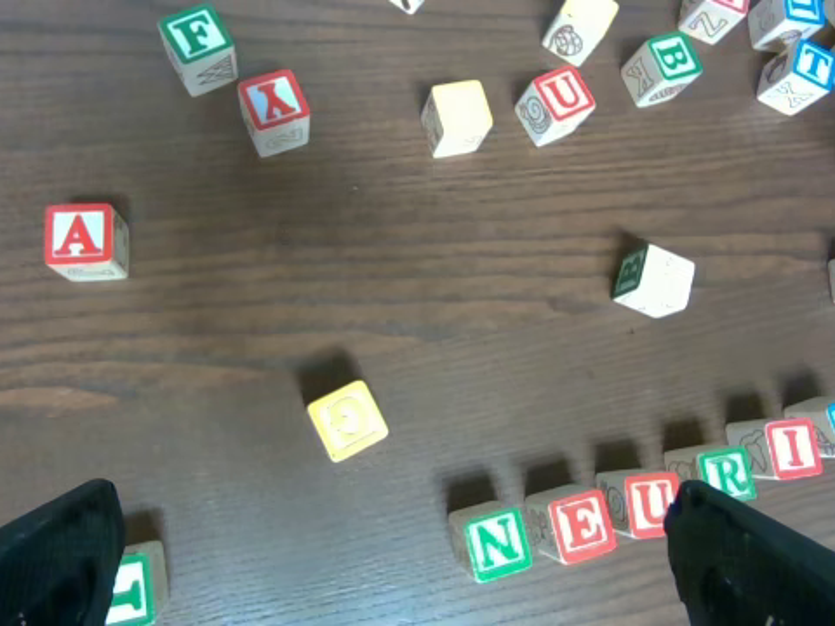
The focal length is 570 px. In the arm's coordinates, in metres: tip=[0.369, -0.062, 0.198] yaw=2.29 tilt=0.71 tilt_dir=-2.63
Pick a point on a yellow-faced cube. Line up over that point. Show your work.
Yellow-faced cube: at (348, 423)
Where the gripper would land: (316, 471)
Gap right in the picture: about 0.012 m
Gap up in the picture: about 0.023 m
Picture right, in the arm's axes = (cos(yaw), sin(yaw)) = (cos(2.29), sin(2.29)) = (-0.659, 0.752)
Picture up, in the arm's axes = (-sin(yaw), cos(yaw)) = (-0.752, -0.659)
Move = gap right * picture right + gap up * picture up = 0.012 * (-0.659, 0.752) + 0.023 * (-0.752, -0.659) = (-0.025, -0.006) m
Target = tip + move = (0.369, -0.062) + (-0.025, -0.006) = (0.344, -0.068) m
Distance to move = sqrt((-0.025)^2 + (-0.006)^2) = 0.026 m
Lined up to begin with (within 0.02 m)? 0.026 >= 0.02, so no
